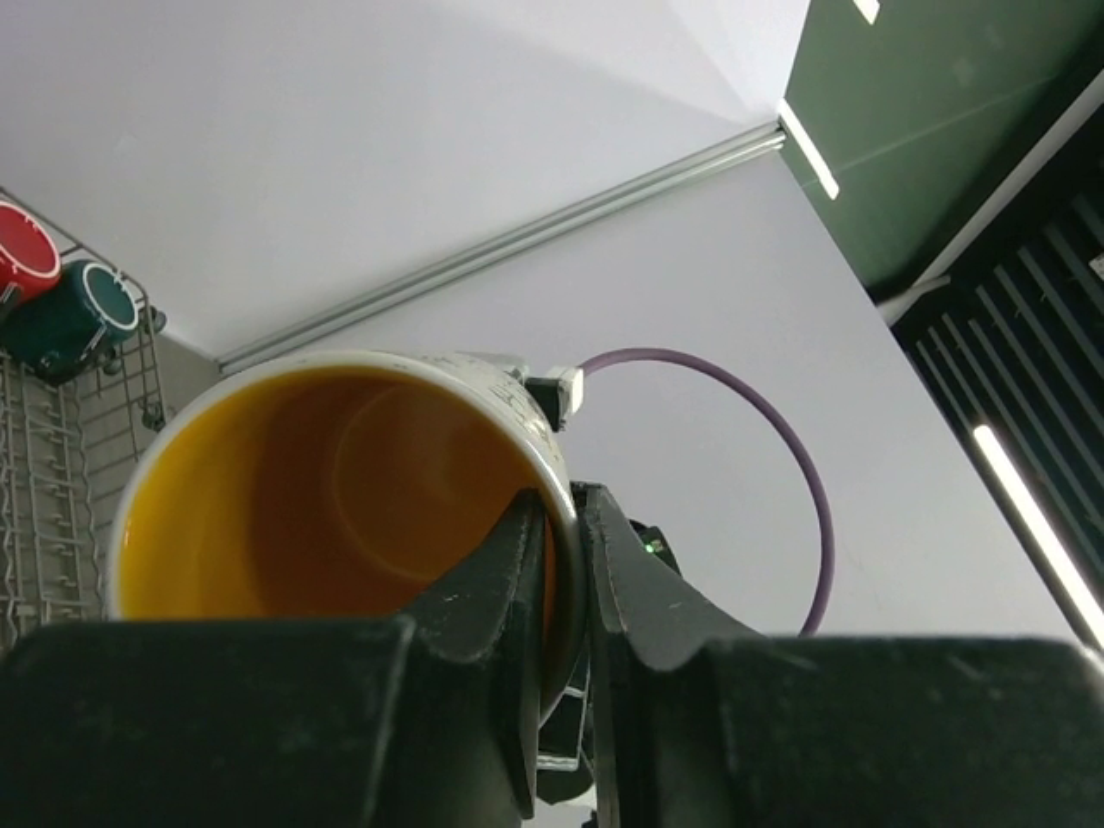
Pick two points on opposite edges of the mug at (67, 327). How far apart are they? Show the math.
Real size ≈ 11.7 cm
Endpoints: (24, 365), (121, 280)
Size in pixels = √((121 − 24)² + (365 − 280)²) = 129 px
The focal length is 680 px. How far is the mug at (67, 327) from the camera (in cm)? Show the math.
Distance = focal length × real size / size in pixels = 680 × 11.7 / 129 = 61.7 cm
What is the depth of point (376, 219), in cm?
90.3
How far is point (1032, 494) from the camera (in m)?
2.56
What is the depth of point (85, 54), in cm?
56.3
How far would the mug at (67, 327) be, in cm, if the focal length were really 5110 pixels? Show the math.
Distance = focal length × real size / size in pixels = 5110 × 11.7 / 129 = 463.5 cm
